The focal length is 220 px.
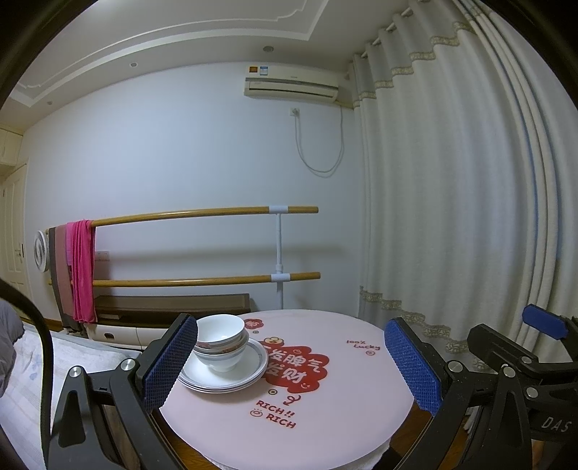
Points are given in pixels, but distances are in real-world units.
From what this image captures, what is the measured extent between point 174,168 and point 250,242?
812mm

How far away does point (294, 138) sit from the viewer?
156.9 centimetres

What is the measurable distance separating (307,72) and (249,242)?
1.433 meters

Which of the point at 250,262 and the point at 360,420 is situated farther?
the point at 250,262

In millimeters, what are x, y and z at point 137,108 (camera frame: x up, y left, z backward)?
(1221, 1279, -1325)

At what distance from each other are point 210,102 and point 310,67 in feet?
2.872

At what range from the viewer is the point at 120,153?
1.374m

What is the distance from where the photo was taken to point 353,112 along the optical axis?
158.2 cm

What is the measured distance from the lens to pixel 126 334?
138.5 centimetres

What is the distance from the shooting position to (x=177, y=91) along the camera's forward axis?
1.361m

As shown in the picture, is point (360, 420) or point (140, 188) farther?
point (140, 188)

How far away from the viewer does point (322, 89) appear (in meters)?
1.448

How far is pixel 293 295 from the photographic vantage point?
69.13 inches

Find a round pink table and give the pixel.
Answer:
(325, 409)

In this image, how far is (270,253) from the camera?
161.9cm

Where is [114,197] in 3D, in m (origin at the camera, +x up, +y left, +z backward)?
(0.453, 1.414, -1.427)

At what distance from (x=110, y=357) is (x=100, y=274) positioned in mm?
1263
